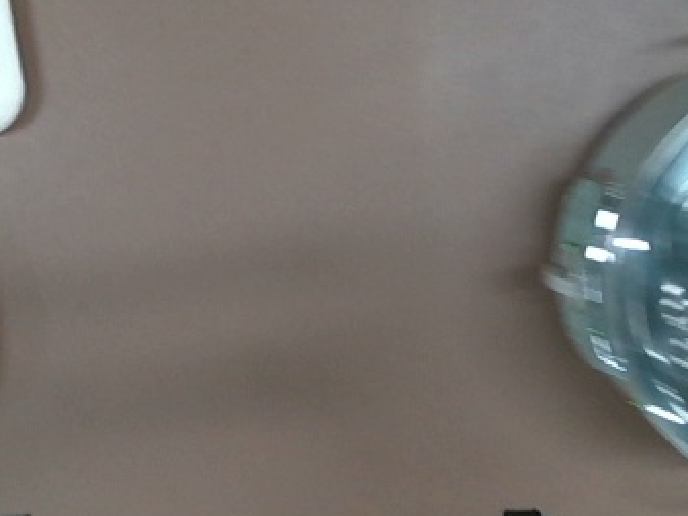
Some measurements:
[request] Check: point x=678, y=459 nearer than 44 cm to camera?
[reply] no
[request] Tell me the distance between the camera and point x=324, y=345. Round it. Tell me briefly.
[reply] About 57 cm.
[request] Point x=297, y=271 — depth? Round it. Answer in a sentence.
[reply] The camera is 57 cm from point x=297, y=271.
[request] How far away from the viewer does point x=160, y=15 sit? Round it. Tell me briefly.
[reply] Roughly 55 cm from the viewpoint.
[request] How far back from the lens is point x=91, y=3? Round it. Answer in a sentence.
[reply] It's about 55 cm away.
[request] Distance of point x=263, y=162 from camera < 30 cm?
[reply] no
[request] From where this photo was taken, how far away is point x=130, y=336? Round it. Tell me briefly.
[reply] Roughly 59 cm.
